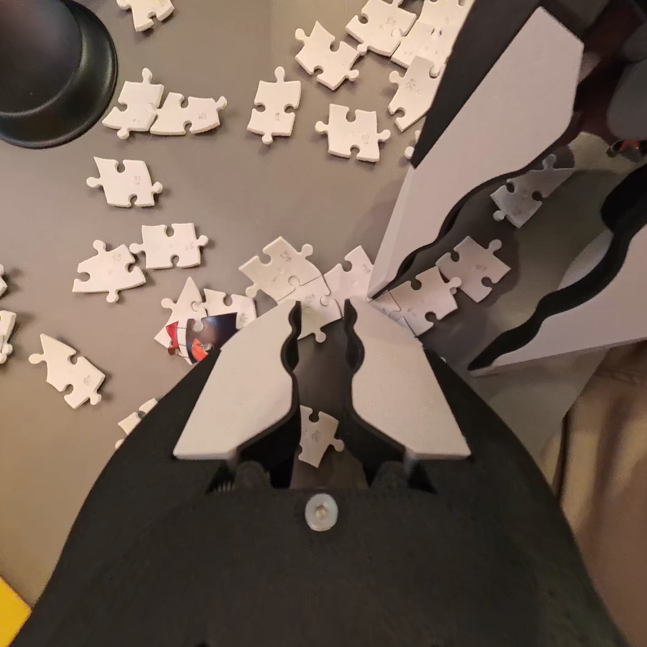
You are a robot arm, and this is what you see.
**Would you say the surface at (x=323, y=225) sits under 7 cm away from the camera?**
no

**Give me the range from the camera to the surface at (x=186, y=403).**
The depth is 7.4 cm.

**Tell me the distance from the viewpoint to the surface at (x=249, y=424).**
Maybe 6.8 cm.

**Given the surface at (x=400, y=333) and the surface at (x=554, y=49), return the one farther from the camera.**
The surface at (x=400, y=333) lies farther out.

